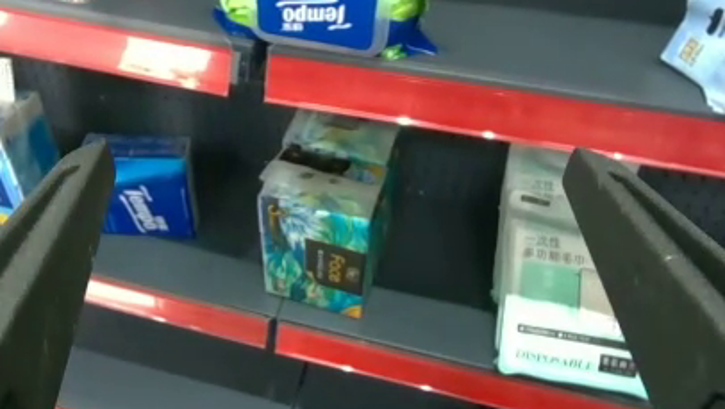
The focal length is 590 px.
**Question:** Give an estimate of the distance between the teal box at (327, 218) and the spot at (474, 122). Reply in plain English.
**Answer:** Approximately 22.9 cm.

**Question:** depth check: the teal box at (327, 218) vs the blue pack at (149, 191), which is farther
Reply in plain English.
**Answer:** Looks like the blue pack.

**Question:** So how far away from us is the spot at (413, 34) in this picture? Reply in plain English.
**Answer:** Approximately 48.9 cm.

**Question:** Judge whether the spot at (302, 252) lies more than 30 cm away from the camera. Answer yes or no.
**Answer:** yes

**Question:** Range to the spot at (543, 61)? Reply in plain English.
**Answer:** 49.6 cm, roughly.

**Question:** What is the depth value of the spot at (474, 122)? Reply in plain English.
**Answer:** It's 47.8 cm away.

